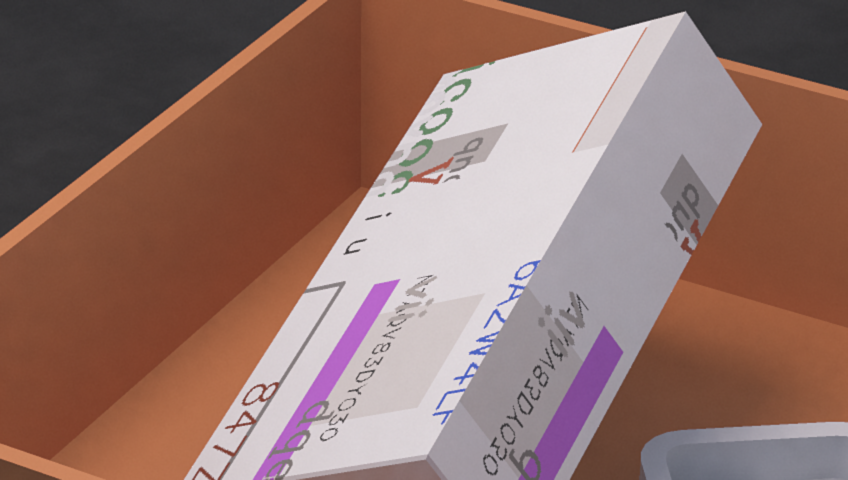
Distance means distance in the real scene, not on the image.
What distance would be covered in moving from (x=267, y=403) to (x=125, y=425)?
0.086m

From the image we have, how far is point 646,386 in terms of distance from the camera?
3.023 feet

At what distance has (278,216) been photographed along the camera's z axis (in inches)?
38.17

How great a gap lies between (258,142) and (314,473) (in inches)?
7.12

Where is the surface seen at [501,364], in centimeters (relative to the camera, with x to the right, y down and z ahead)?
(1.8, 2.9, 78.6)

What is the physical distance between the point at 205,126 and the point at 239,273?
5.8cm

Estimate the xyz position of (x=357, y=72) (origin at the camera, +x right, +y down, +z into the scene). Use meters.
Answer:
(-0.020, -0.050, 0.991)

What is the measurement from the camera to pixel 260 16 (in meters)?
1.115

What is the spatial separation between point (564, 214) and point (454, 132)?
0.260ft

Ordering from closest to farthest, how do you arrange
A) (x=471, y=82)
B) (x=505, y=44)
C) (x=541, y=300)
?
1. (x=541, y=300)
2. (x=471, y=82)
3. (x=505, y=44)

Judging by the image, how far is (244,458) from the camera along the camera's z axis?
0.812 meters

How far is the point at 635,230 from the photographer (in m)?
0.831

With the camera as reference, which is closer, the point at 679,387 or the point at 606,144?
the point at 606,144

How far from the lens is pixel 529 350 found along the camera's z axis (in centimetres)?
79.4

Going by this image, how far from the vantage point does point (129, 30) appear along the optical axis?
110.5 centimetres

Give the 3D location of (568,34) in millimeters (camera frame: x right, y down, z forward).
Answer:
(41, -58, 949)

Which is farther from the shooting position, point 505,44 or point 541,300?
point 505,44

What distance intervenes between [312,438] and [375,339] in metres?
0.034

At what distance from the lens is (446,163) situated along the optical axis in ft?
2.866

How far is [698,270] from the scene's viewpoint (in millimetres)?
965

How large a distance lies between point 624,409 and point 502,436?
134 millimetres

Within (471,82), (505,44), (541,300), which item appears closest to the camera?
(541,300)
